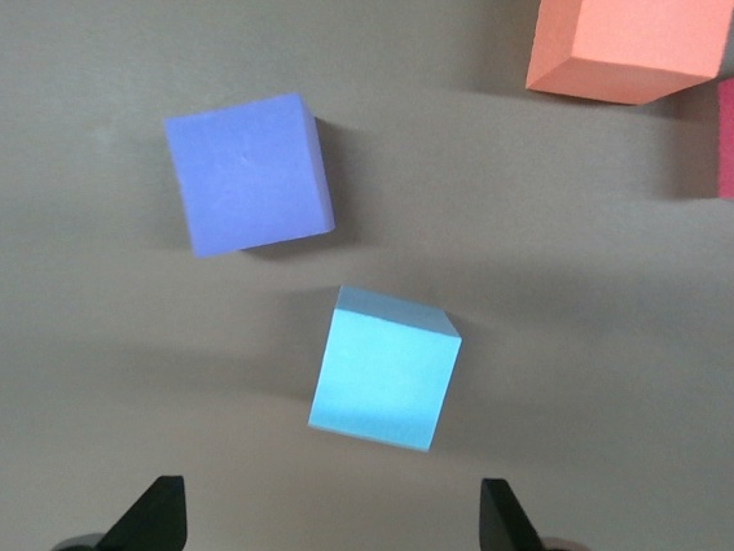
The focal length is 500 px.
Q: Reading the image line by line, starting at the top like a page of text, which of the orange block seen at [609, 51] or the blue block seen at [246, 161] comes earlier?
A: The orange block
Q: A tool is carried from the orange block seen at [609, 51] straight over to the blue block seen at [246, 161]. Does it head left or right in the picture?
A: Left
Q: If the blue block seen at [246, 161] were spun around to face directly toward the orange block seen at [609, 51], which side of the picture would it be facing, left or right?
A: Right
